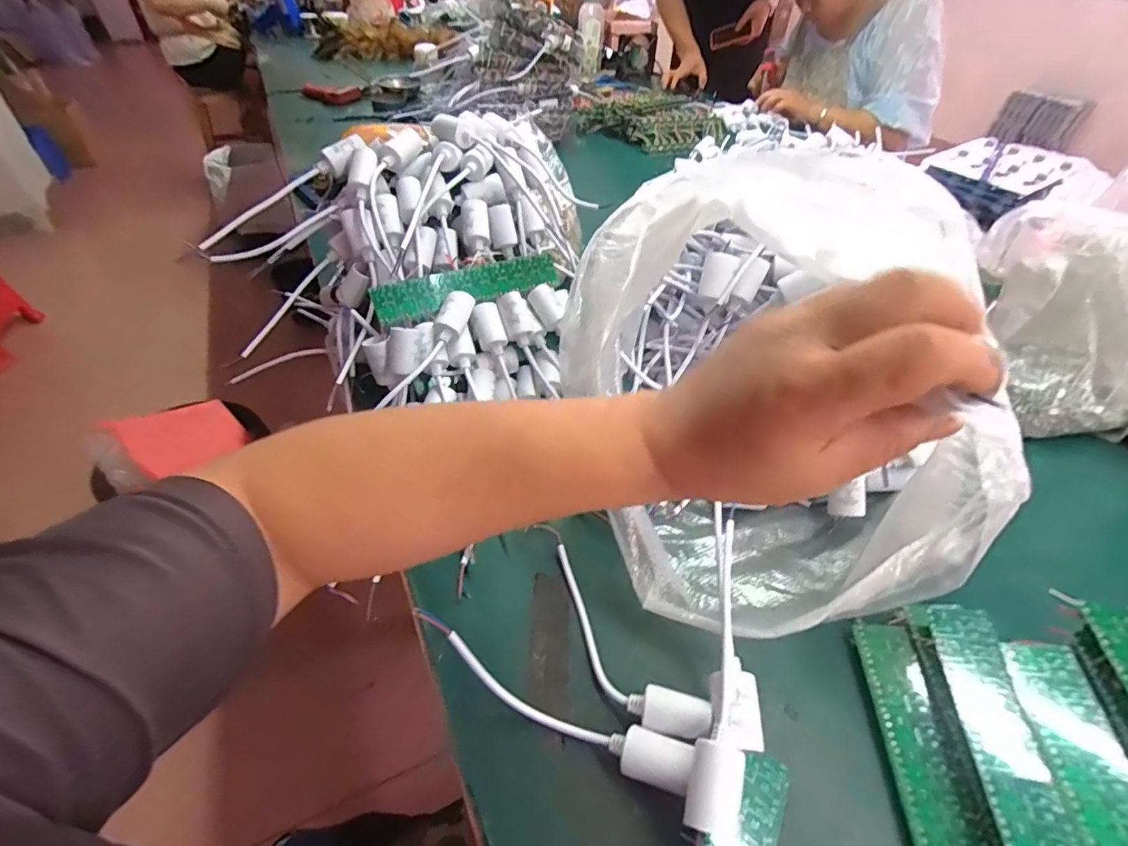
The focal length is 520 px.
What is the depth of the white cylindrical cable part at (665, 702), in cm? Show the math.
Endpoints: (557, 553), (711, 722)
Actual size ≈ 16.7 cm
Size in the image = √((711 − 557)² + (722 − 553)²) = 229 px
Depth = focal length × actual size ÷ size in the image = 520 × 16.7 ÷ 229 = 37.9 cm
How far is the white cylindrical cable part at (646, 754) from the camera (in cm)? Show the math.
Endpoints: (415, 615), (693, 755)
Actual size ≈ 19.7 cm
Size in the image = √((693 − 415)² + (755 − 615)²) = 311 px
Depth = focal length × actual size ÷ size in the image = 520 × 19.7 ÷ 311 = 32.9 cm
